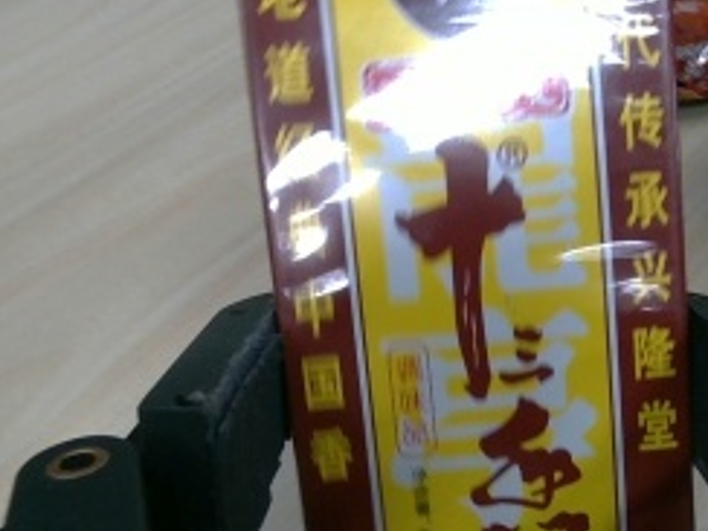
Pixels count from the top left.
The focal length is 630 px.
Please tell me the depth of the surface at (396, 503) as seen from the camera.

88 millimeters.

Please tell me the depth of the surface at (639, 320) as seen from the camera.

84 millimeters.

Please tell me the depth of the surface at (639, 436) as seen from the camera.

84 millimeters.

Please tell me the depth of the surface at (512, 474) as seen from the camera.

86 millimeters.

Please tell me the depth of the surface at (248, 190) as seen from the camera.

203 millimeters.

